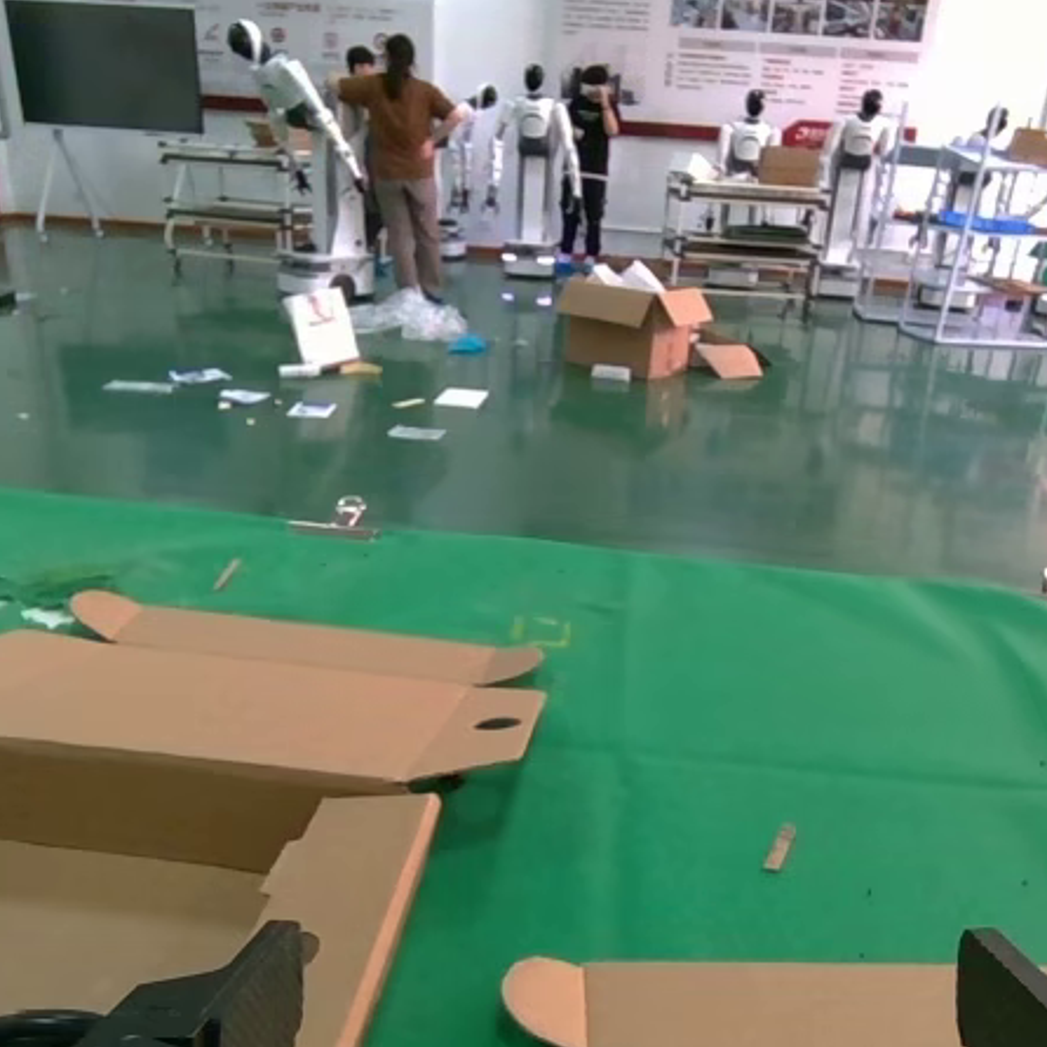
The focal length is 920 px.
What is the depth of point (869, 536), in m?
2.765
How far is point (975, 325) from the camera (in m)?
4.974
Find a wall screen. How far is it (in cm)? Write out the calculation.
Location: (109, 66)
Endpoints: (12, 61), (197, 71)
Apparent size = sqrt((197 - 12)**2 + (71 - 61)**2) = 185 px
Physical size ~ 112.3 cm
Depth = focal length * physical size / apparent size = 920 * 112.3 / 185 = 558.5 cm
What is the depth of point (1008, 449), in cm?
354.4
